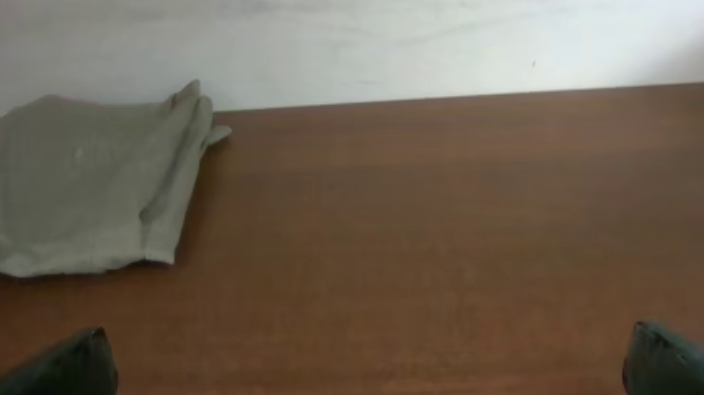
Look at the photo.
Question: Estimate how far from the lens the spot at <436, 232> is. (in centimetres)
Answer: Approximately 41.0 centimetres

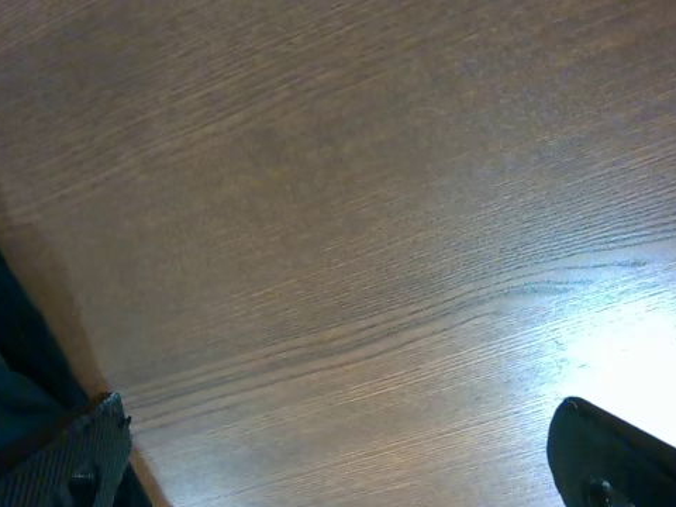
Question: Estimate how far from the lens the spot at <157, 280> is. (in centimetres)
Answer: Approximately 31.5 centimetres

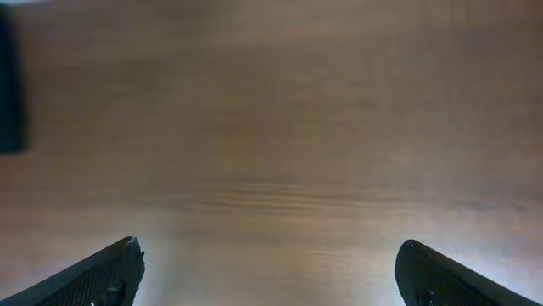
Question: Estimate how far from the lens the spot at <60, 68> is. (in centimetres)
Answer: Approximately 54.4 centimetres

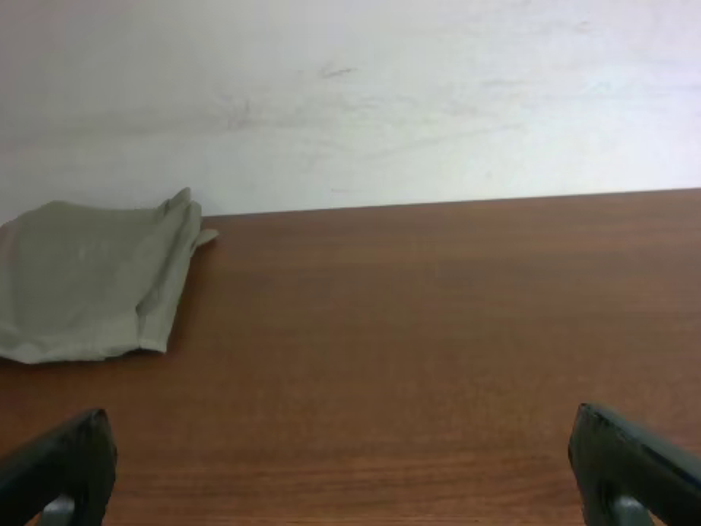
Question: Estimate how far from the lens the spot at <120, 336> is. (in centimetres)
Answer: Approximately 39.0 centimetres

